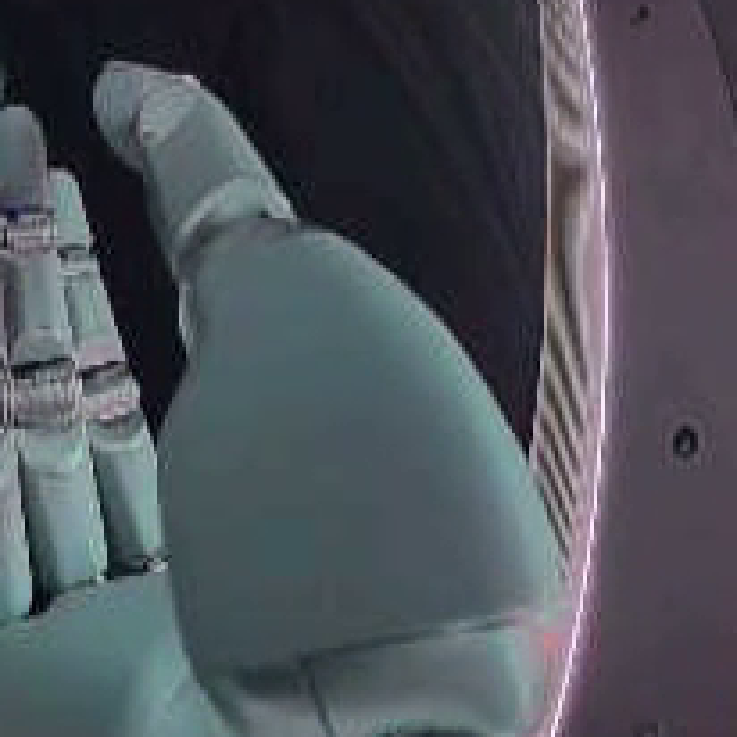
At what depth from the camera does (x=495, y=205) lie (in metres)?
1.381

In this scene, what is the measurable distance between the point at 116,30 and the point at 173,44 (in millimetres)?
95

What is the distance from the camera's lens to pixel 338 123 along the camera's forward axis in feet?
2.857

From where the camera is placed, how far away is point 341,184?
87.7cm

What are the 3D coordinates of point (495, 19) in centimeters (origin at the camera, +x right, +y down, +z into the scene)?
(50.4, -92.2, 151.5)

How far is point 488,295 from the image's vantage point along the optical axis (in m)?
1.322

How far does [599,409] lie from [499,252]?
60.4 cm

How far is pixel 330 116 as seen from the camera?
855mm

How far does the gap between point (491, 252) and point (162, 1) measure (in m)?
1.012

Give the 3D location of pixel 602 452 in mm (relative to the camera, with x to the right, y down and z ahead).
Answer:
(786, 230, 1573)

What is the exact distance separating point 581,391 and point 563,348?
0.126m

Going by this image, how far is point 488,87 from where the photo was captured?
1404 millimetres

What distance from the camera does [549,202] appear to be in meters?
1.726

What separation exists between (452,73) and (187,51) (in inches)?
32.92

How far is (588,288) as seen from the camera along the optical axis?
5.519 feet

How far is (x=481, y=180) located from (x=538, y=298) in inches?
17.84

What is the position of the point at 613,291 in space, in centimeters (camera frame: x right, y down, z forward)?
(89.9, -18.9, 169.3)

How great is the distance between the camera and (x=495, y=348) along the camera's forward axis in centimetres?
134.7
